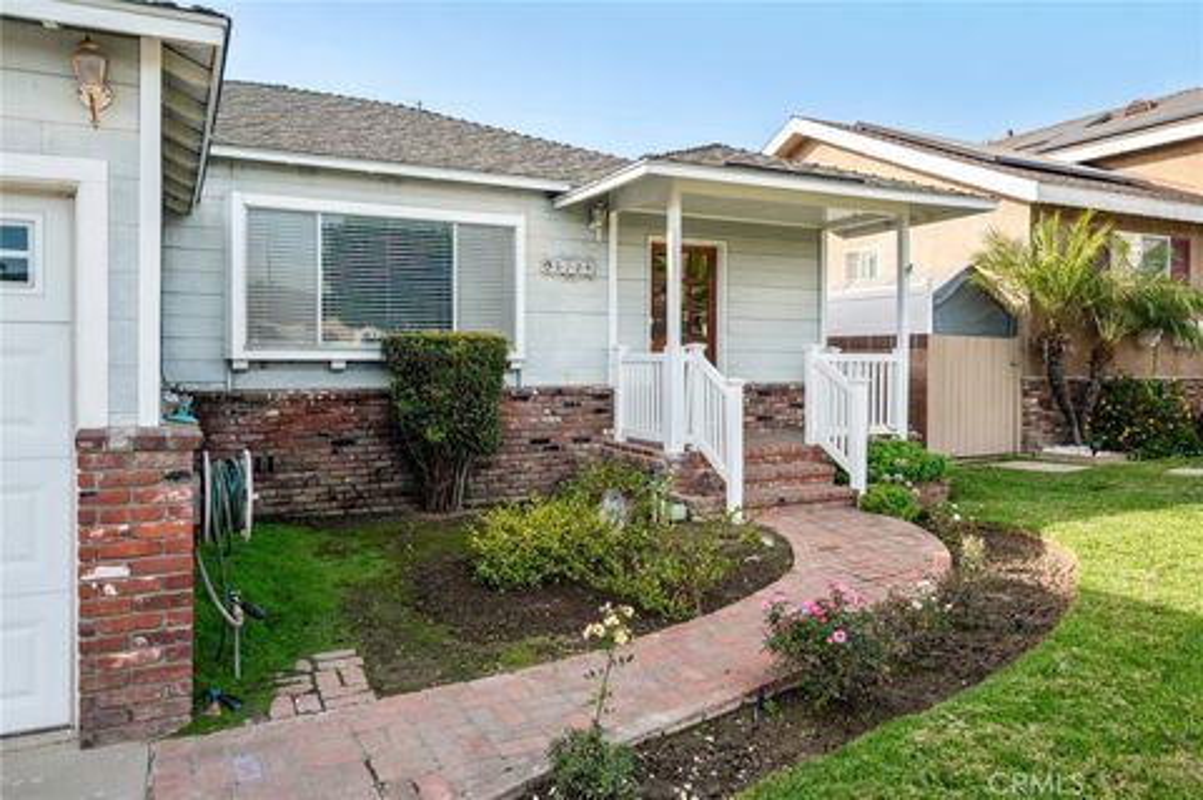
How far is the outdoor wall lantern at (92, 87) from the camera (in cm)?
338.9
